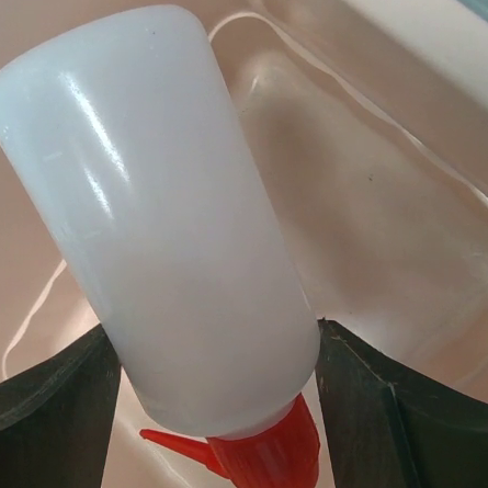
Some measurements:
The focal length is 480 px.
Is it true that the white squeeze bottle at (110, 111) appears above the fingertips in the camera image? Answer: Yes.
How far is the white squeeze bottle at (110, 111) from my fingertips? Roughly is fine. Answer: Close to 3in.
